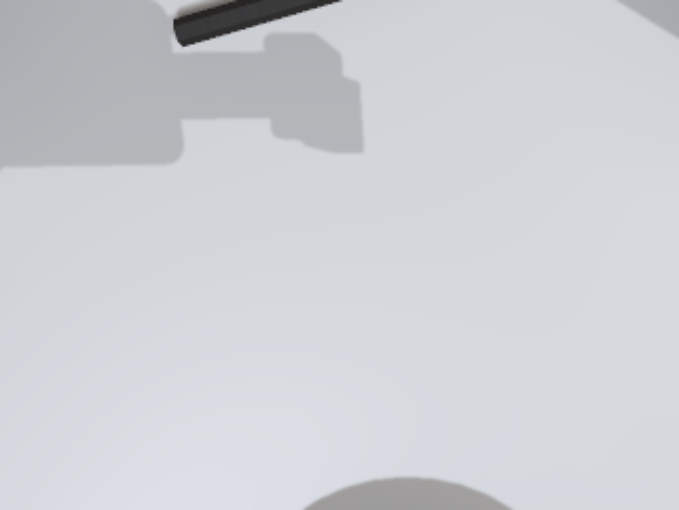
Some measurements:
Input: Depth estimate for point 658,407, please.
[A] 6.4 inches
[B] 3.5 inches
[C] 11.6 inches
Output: C
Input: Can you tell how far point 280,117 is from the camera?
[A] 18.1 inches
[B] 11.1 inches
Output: B
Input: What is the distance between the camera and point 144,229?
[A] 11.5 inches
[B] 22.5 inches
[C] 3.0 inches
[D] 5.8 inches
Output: A
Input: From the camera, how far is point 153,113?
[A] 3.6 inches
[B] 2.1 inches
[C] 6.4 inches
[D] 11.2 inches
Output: D
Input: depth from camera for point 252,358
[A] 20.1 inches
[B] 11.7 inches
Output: B
